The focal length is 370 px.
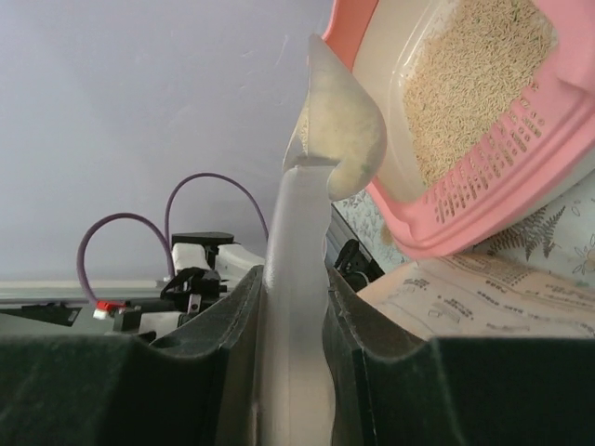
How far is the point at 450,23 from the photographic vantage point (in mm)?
458

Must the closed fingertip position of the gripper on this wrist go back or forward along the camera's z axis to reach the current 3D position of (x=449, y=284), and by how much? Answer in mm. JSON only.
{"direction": "forward", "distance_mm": 156}

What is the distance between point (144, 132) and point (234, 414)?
70.8 cm

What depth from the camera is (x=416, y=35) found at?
0.51 meters

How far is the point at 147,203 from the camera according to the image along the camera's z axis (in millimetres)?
760

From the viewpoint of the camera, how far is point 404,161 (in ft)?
1.62

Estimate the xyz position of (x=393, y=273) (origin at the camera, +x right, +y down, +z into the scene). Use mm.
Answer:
(92, 45, 350)

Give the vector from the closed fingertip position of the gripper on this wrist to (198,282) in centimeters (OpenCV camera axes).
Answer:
(-12.3, 4.9, 30.6)

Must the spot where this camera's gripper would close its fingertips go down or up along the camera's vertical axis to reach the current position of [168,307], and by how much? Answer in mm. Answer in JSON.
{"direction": "down", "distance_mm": 69}

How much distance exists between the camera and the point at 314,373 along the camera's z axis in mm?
108

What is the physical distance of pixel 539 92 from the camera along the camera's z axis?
255 mm

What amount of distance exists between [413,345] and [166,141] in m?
0.72

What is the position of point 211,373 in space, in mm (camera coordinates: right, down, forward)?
(-13, 22, 54)

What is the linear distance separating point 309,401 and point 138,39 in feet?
2.23

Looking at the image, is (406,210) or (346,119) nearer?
(346,119)

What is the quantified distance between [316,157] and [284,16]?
0.60 meters

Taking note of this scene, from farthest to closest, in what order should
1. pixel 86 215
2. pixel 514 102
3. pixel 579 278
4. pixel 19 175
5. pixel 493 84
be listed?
pixel 86 215
pixel 19 175
pixel 493 84
pixel 579 278
pixel 514 102

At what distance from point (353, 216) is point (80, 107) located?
52.4 centimetres

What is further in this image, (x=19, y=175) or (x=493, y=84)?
(x=19, y=175)

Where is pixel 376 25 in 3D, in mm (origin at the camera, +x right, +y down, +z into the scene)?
(109, -277, 498)

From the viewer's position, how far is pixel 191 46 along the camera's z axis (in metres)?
0.64

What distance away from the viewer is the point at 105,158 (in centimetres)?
69.0

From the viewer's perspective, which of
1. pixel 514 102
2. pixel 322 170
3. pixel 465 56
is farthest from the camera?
pixel 465 56

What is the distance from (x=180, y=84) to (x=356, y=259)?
449 mm

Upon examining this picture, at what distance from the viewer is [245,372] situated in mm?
86

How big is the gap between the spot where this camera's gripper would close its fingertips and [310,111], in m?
0.07
